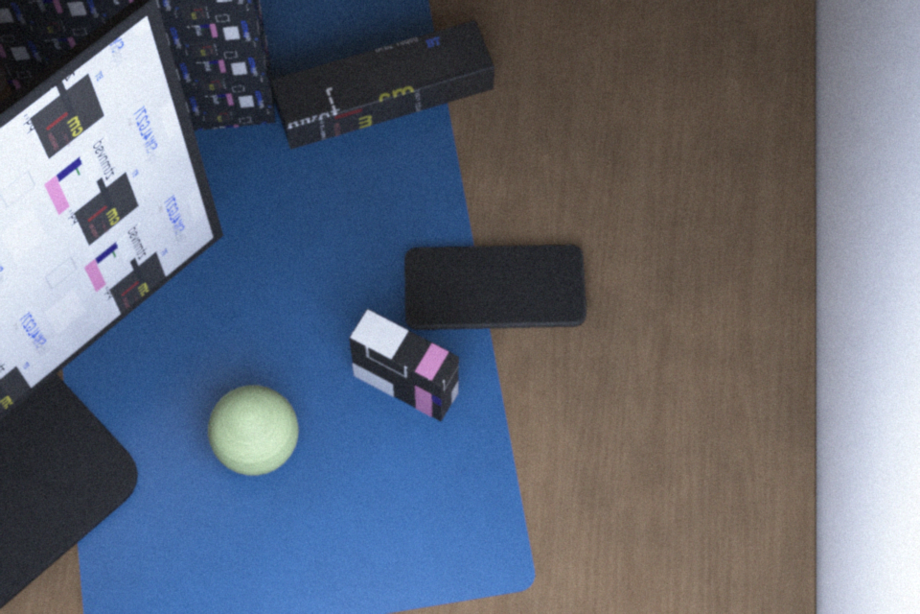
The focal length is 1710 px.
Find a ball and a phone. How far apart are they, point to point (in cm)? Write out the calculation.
Ball: at (253, 430), depth: about 123.4 cm
Phone: at (494, 287), depth: about 133.9 cm
Difference across the image: about 20.5 cm
Depth difference = 133.9 - 123.4 = 10.5 cm
Total distance = sqrt(difference across the image^2 + depth difference^2) = sqrt(20.5^2 + 10.5^2) = 23.0 cm
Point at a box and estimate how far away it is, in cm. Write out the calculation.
Location: (382, 83)
Edges: (279, 115), (488, 53)
Span in the image = sqrt((488 - 279)^2 + (115 - 53)^2) = 218 px
Physical span: about 17.7 cm
Distance = focal length * physical span / span in the image = 1710 * 17.7 / 218 = 138.8 cm
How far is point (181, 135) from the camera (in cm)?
111.2
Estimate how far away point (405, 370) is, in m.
1.241
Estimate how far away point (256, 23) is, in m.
1.259
